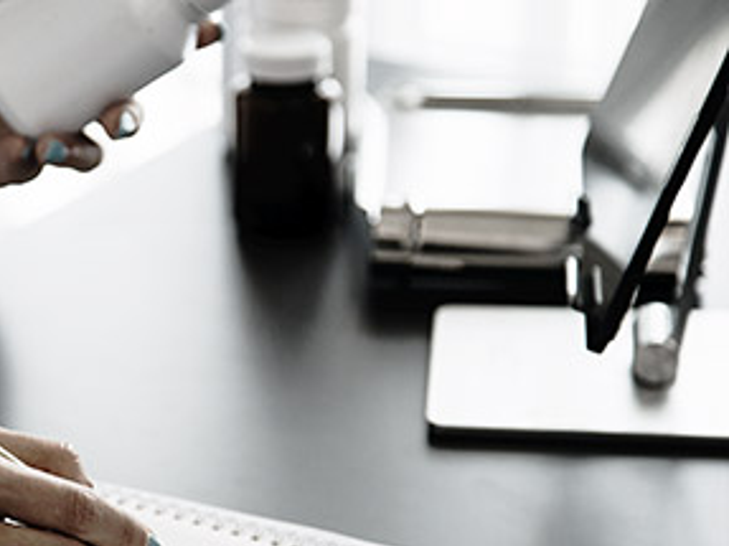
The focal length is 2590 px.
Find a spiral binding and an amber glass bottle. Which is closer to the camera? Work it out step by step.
Spiral binding: pixel (242, 526), depth ~ 96.9 cm
Amber glass bottle: pixel (288, 140), depth ~ 127.1 cm
Compare the depths: 96.9 < 127.1
Closer to the camera: spiral binding
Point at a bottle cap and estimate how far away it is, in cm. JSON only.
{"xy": [288, 57], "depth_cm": 124.9}
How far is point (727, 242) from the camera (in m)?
1.278
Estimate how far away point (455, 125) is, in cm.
136.0
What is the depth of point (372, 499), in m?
1.013
